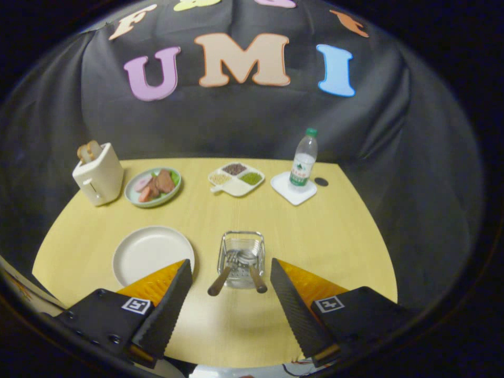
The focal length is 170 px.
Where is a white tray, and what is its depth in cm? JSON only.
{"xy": [236, 179], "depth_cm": 57.3}
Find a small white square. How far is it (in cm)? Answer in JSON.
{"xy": [287, 191], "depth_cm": 52.3}
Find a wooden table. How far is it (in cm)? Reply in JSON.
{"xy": [315, 247], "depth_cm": 37.2}
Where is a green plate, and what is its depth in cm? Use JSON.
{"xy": [130, 195], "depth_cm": 52.8}
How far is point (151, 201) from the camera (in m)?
0.48
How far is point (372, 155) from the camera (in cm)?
54.9
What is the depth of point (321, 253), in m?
0.35
